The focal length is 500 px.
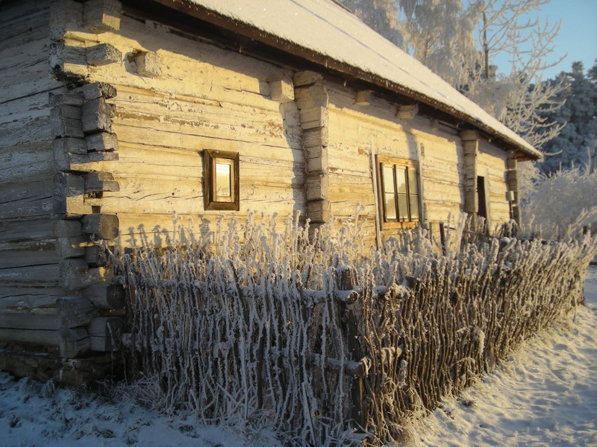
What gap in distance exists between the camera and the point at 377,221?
7.84m

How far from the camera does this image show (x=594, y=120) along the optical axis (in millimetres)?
35219

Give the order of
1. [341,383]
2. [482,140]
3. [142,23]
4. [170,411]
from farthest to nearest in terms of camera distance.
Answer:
[482,140] > [142,23] > [170,411] > [341,383]

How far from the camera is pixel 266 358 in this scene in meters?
3.49

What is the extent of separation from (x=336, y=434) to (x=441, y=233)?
20.0ft

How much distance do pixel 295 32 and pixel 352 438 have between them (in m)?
4.44

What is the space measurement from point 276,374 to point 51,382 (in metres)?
2.11

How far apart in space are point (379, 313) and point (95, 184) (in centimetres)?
260

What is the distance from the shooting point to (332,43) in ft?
21.9

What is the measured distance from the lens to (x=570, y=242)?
739cm

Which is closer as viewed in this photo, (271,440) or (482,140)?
(271,440)

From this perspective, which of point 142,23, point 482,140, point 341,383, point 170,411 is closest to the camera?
point 341,383

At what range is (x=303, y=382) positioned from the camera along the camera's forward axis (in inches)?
131

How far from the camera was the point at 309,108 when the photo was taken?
647cm

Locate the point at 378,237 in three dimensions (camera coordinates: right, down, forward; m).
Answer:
(1.24, 0.21, 7.84)

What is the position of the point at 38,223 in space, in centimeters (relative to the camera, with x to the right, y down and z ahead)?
(-238, 0, 462)

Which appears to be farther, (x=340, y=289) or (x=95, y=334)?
(x=95, y=334)

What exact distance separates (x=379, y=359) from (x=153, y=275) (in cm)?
194

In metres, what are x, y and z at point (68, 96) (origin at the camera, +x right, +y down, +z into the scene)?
(-1.97, -1.08, 4.30)

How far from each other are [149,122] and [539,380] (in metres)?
4.62

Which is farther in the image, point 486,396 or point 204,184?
point 204,184

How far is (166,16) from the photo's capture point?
4918 mm

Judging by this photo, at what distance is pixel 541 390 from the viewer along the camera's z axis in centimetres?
479
